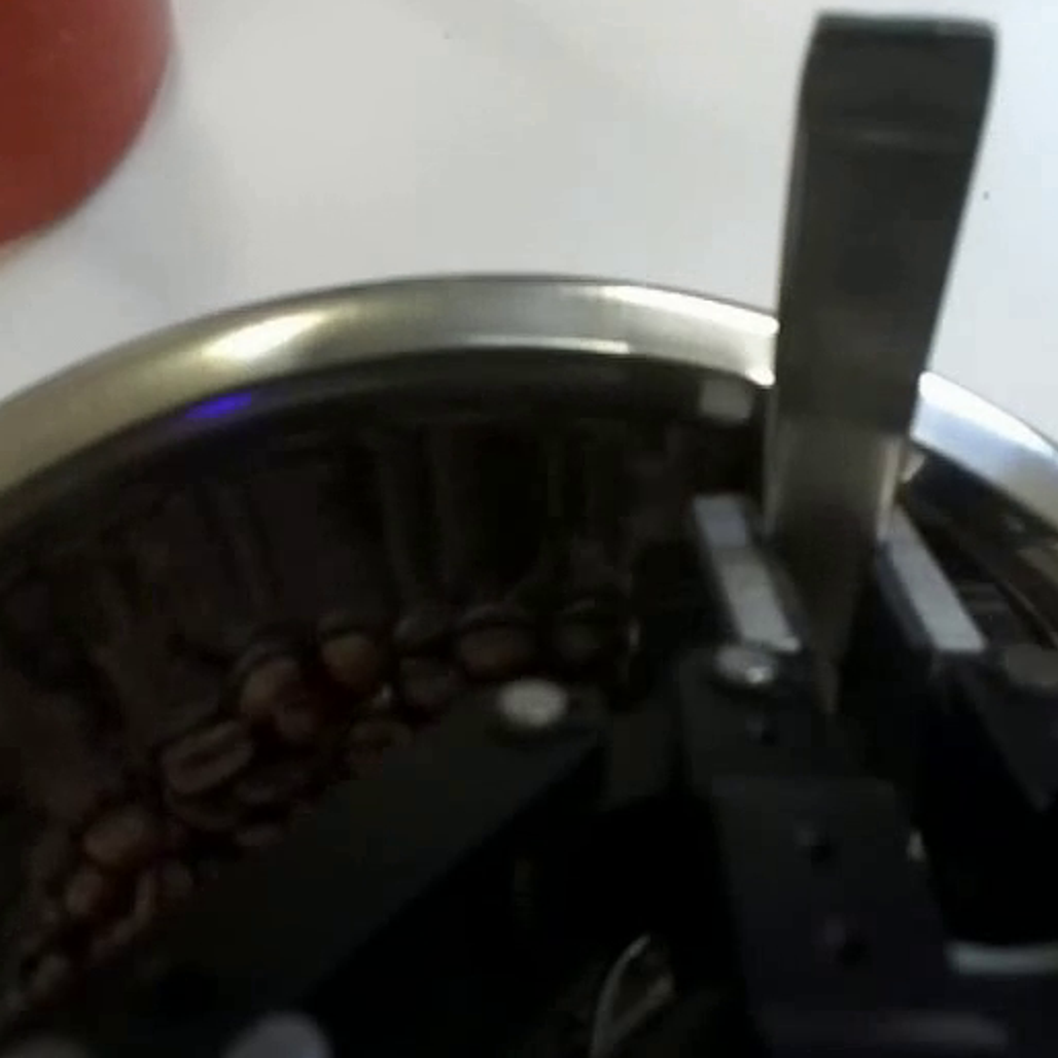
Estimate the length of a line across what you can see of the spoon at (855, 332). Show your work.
True size: about 1.4 cm
Edge pixels: (780, 319), (932, 346)
Size in pixels = sqrt((932 - 780)^2 + (346 - 319)^2) = 154 px
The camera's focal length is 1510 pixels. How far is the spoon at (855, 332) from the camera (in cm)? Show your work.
Depth = focal length * true size / size in pixels = 1510 * 1.4 / 154 = 13.7 cm
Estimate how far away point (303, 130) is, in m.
0.248
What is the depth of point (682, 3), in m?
0.258
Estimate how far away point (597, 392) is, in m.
0.179
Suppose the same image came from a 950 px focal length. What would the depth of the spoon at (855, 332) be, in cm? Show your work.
Depth = focal length * true size / size in pixels = 950 * 1.4 / 154 = 8.6 cm
